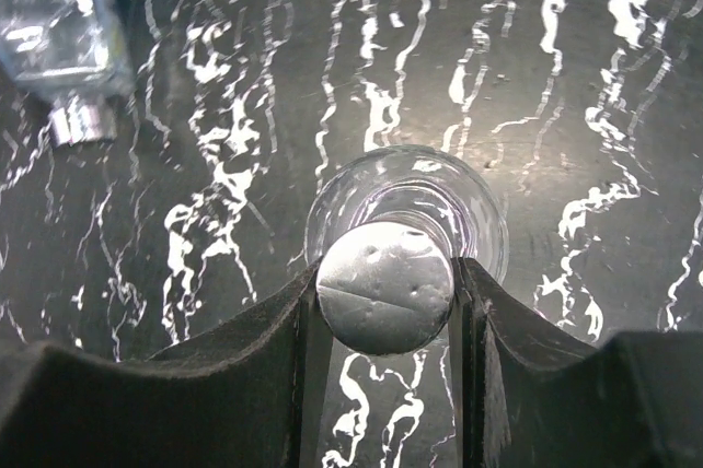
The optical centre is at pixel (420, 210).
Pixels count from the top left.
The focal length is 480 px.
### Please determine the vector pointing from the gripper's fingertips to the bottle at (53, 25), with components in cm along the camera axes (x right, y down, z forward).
[-20.9, -12.7, 12.8]

